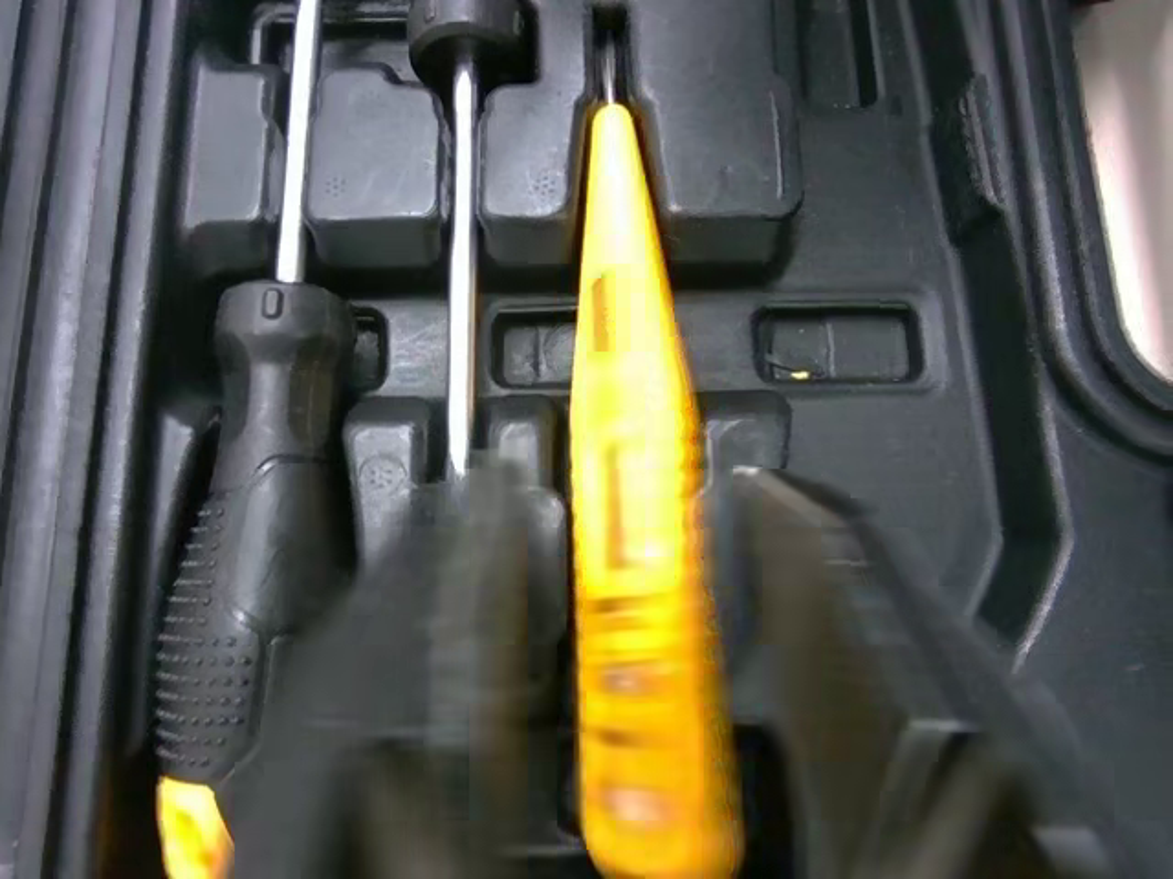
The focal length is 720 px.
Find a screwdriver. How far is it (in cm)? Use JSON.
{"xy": [657, 788], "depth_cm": 8.0}
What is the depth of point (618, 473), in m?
0.088
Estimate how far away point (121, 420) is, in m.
0.102
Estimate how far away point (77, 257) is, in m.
0.106
